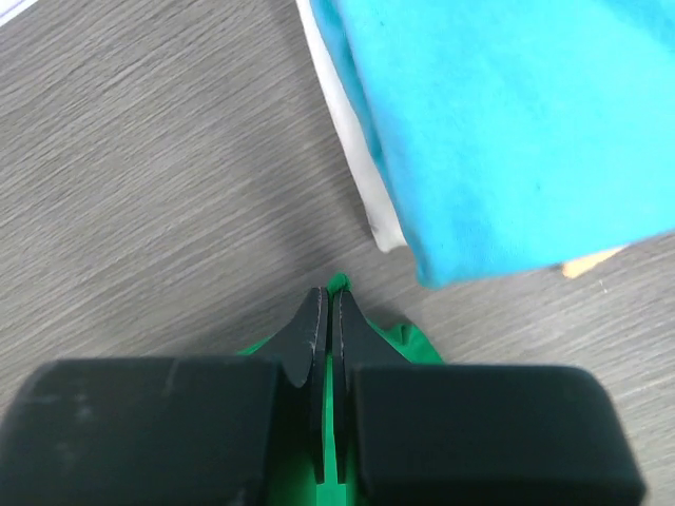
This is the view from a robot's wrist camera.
**Question:** how far away is point (x=16, y=174) from point (x=133, y=187)
Measure in centimeters. No need to be exact.
**Answer:** 7 cm

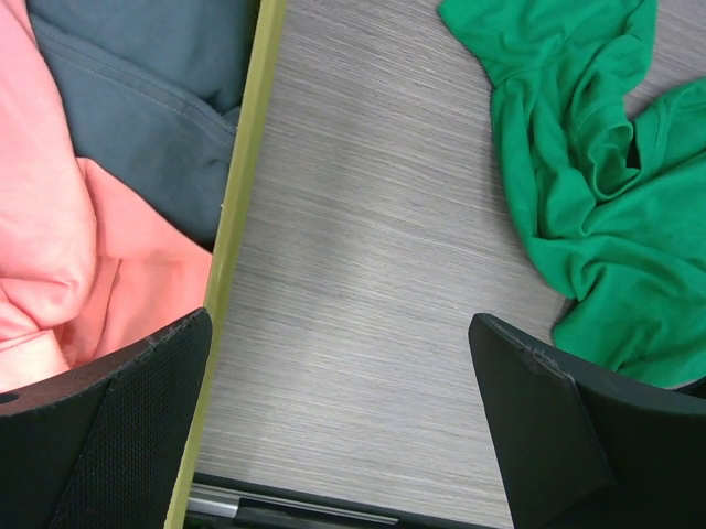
**Question:** how far away is point (x=145, y=341) from point (x=428, y=267)
Measure in centimeters. No need to be exact.
**Answer:** 26 cm

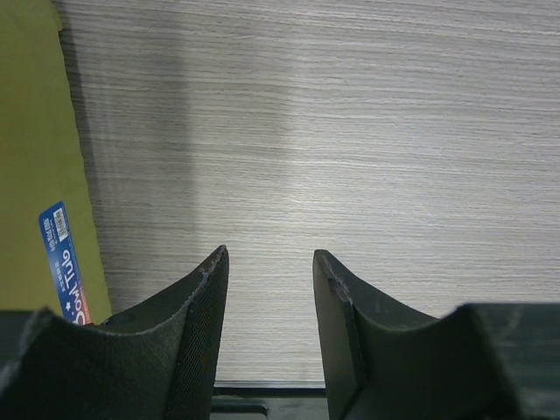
**Question:** how far away is point (x=476, y=291) from point (x=500, y=311)
Measure in centimeters. No need to be exact.
**Answer:** 34 cm

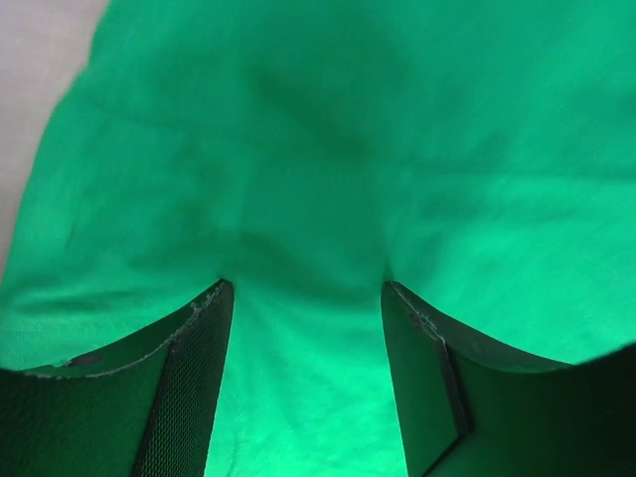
**Question:** how far away is point (x=533, y=210) from point (x=476, y=408)
Measure in centimeters. No need to be exact.
**Answer:** 10 cm

